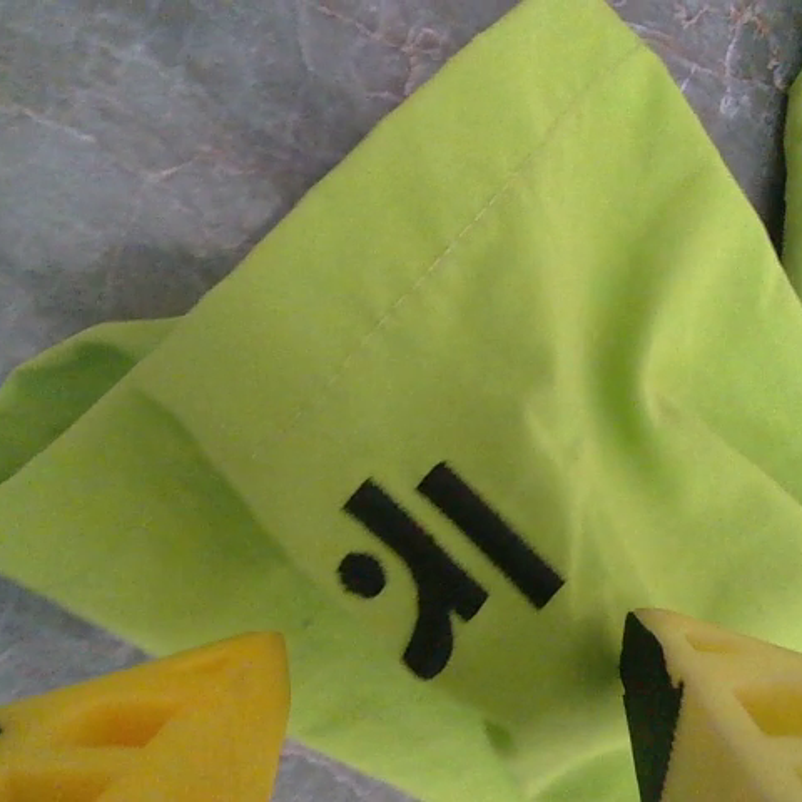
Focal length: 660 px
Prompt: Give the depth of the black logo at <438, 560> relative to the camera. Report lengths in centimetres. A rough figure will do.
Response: 10 centimetres

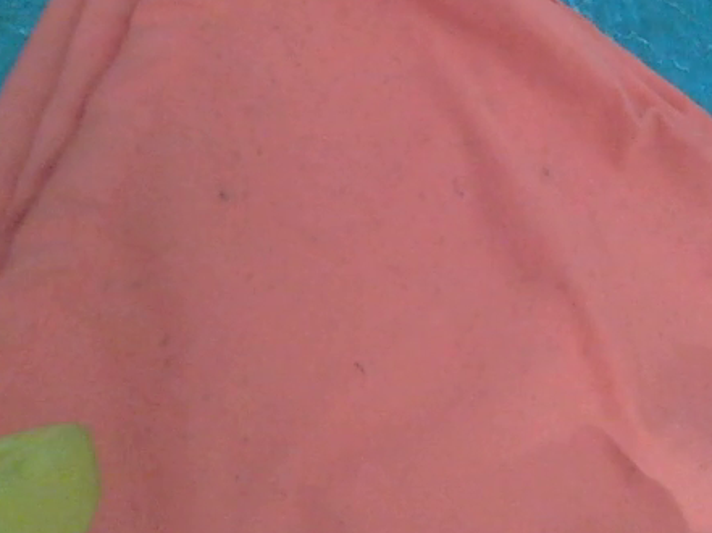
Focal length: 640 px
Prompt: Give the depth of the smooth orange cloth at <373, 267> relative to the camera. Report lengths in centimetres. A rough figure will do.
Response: 22 centimetres

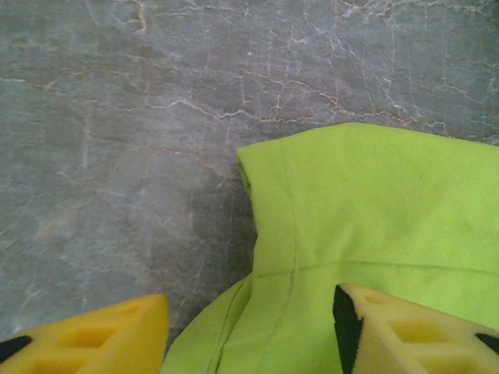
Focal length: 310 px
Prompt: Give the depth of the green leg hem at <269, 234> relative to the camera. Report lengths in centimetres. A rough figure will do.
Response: 11 centimetres

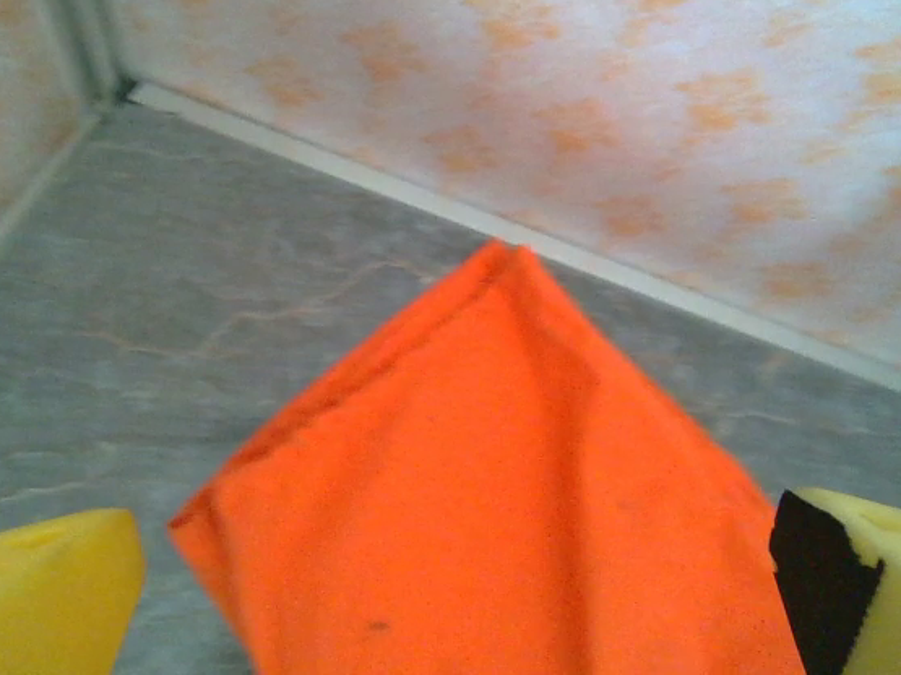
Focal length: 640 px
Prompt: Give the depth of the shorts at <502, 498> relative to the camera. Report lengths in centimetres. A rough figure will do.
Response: 40 centimetres

